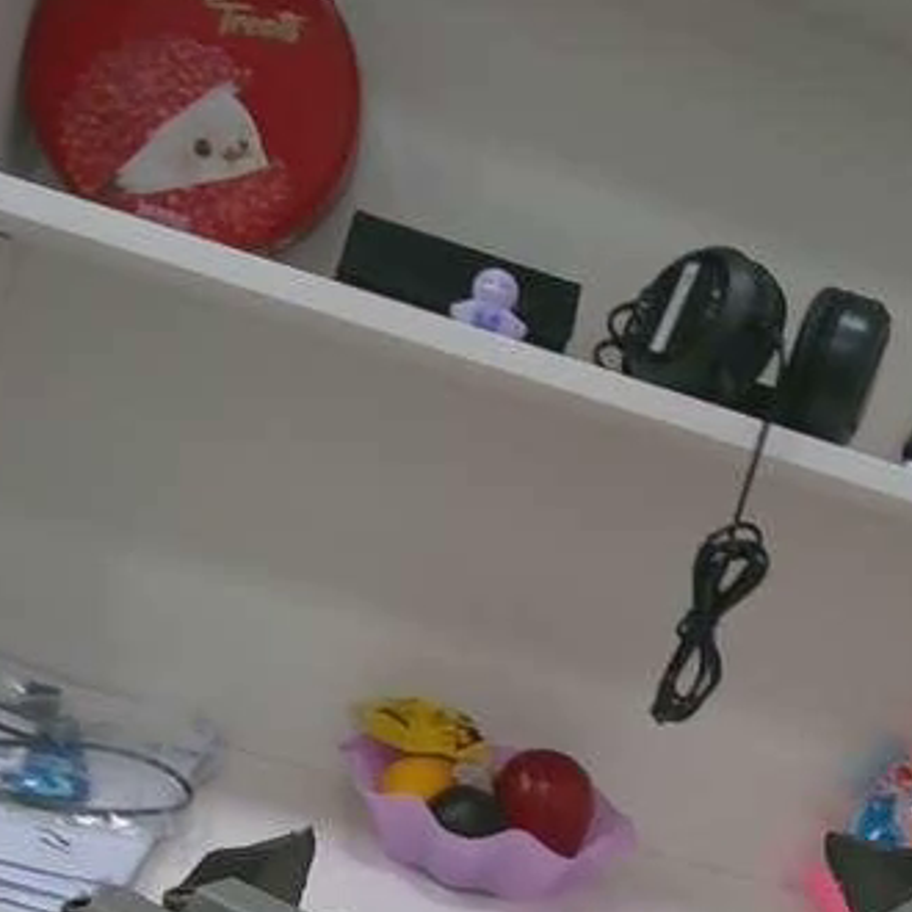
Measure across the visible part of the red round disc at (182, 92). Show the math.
Actual size ≈ 21.5 cm
Edge pixels: (26, 92), (357, 92)
Size in pixels = 357 - 26 = 331 px
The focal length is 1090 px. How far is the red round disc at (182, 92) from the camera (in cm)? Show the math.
Distance = focal length · actual size / size in pixels = 1090 · 21.5 / 331 = 70.8 cm
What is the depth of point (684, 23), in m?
0.815
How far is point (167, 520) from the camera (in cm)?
83.2
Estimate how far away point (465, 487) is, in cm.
85.5
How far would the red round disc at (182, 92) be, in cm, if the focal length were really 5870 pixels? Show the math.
Distance = focal length · actual size / size in pixels = 5870 · 21.5 / 331 = 381.3 cm
